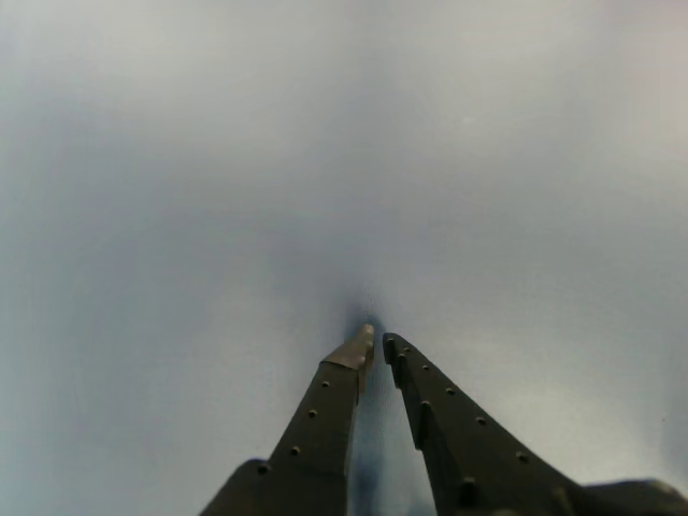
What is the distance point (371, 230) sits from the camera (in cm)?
12.6

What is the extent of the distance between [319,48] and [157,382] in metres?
0.179

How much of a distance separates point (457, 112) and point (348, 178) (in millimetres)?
59

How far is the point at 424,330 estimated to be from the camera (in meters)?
0.126

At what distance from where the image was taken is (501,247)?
12.4cm

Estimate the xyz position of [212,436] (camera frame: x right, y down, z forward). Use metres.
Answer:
(-0.061, 0.088, 0.130)

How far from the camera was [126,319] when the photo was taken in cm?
12.9

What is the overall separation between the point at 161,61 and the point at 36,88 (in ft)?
0.220

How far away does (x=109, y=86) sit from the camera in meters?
0.127

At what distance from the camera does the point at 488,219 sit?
124 mm

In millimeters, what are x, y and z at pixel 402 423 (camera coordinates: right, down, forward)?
(31, 78, 125)

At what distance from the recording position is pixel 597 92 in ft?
0.400

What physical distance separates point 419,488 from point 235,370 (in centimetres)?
10.5

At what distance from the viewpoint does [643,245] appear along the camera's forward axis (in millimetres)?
123

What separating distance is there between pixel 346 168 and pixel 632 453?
7.84 inches

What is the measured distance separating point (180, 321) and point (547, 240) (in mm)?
180

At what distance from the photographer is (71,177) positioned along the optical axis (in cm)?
12.8

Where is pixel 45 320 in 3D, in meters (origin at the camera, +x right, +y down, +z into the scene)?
(-0.145, 0.031, 0.130)
